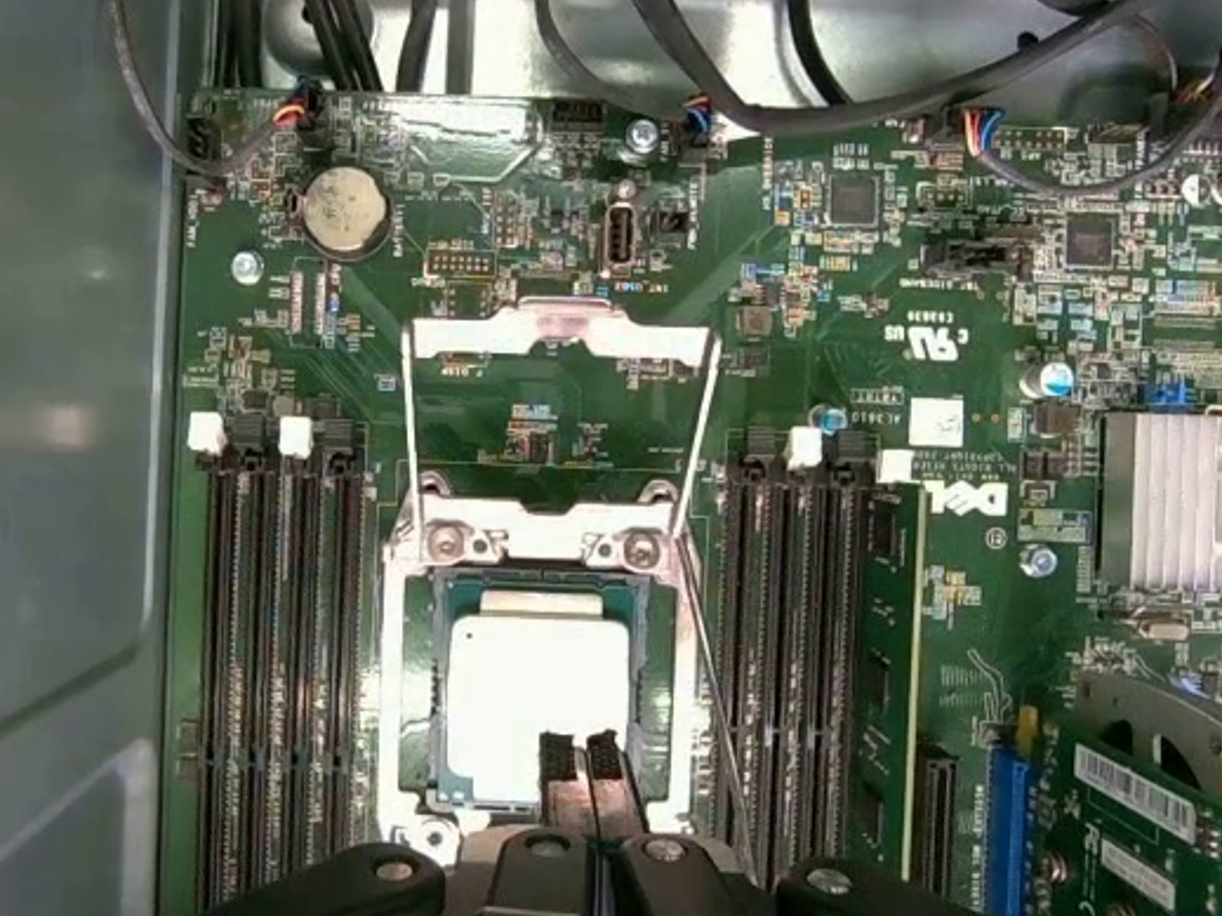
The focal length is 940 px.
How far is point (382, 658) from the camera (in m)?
0.227
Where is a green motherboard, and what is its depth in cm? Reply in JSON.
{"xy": [785, 389], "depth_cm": 22.8}
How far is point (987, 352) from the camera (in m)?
0.228
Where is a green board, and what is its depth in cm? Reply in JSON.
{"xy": [869, 279], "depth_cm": 22.8}
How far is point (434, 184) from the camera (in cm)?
22.8
